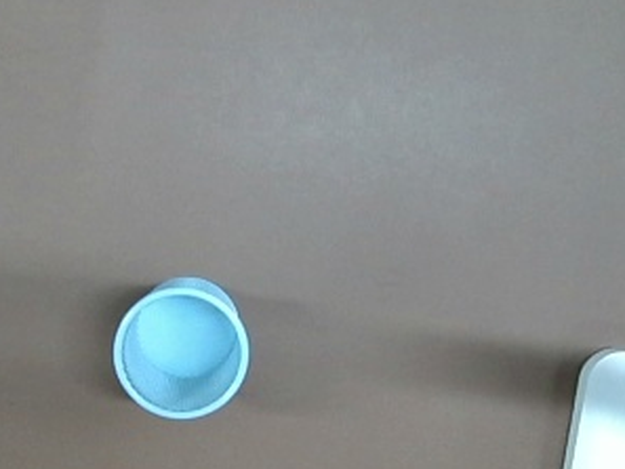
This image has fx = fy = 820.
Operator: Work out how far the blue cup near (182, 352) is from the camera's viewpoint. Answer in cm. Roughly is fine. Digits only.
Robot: 62
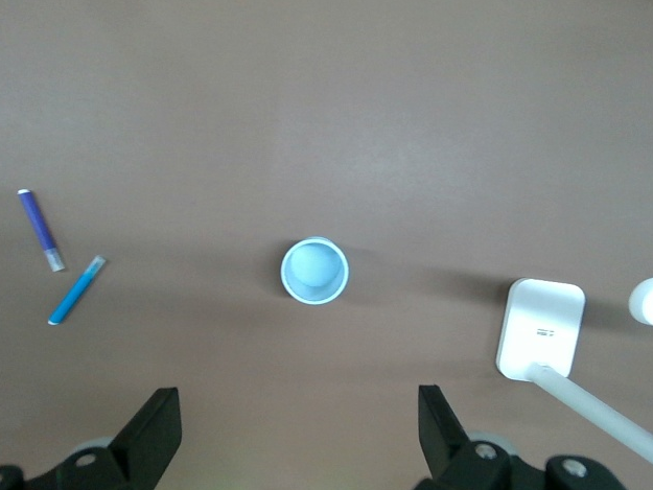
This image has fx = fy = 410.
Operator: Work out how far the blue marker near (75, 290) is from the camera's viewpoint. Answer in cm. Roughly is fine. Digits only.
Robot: 63
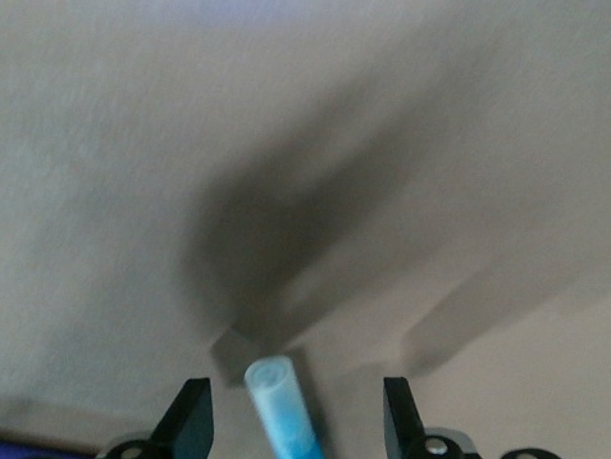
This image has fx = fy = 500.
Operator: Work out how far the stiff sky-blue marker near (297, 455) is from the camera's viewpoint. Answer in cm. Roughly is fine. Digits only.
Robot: 16
